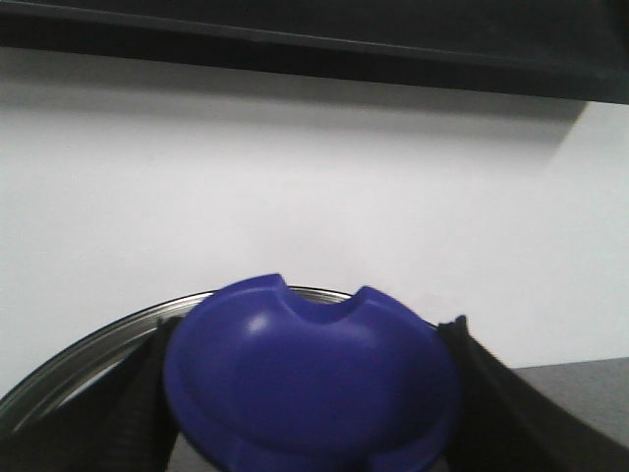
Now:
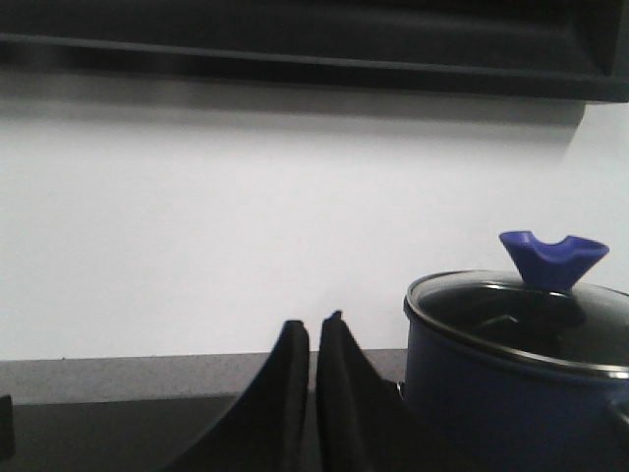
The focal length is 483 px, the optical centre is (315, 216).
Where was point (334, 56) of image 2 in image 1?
[245, 27]
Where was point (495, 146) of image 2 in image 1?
[470, 148]
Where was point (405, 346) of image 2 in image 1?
hidden
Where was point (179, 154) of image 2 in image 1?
[1, 155]
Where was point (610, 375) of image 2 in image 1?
out of view
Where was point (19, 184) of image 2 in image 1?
out of view
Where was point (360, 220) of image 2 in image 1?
[284, 243]
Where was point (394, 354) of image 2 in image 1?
hidden
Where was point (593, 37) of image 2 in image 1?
[625, 15]
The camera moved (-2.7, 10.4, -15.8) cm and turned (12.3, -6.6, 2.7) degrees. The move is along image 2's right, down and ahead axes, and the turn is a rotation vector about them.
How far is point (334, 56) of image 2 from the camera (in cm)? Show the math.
Same point in image 1: (245, 27)
Lens distortion: small
Without the rotation = (245, 27) rotated by (-12.3, 6.6, -2.7) degrees = (298, 142)
Disparity in y = 142 − 56 = 86 px
Pixels from centre = 142 − 216 = -74 px
Depth = (focal length × move down − pixels from centre × move ahead) / disparity = (483 × 10.4 − (-74) × (-15.8)) / 86 = (5023.2 − 1169.2) / 86 = 3854 / 86 = 44.8 cm
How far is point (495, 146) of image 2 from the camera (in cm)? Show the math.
Same point in image 1: (470, 148)
Lens distortion: small
Without the rotation = (470, 148) rotated by (-12.3, 6.6, -2.7) degrees = (531, 243)
Disparity in y = 243 − 146 = 97 px
Pixels from centre = 243 − 216 = 27 px
Depth = (focal length × move down − pixels from centre × move ahead) / disparity = (483 × 10.4 − 27 × (-15.8)) / 97 = (5023.2 − (-426.6)) / 97 = 5449.8 / 97 = 56.2 cm
